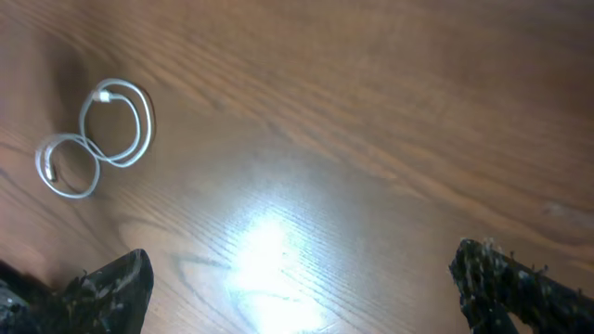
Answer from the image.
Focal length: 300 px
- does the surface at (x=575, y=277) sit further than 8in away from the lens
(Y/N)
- Y.
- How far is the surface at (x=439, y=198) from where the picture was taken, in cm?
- I'd say 32.7cm.
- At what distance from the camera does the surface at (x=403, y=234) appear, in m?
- Close to 0.340m.
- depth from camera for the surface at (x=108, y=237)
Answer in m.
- About 0.443m from the camera.
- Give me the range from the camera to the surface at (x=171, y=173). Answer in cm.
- 40.8cm from the camera.
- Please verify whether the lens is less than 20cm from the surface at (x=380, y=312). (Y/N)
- N.
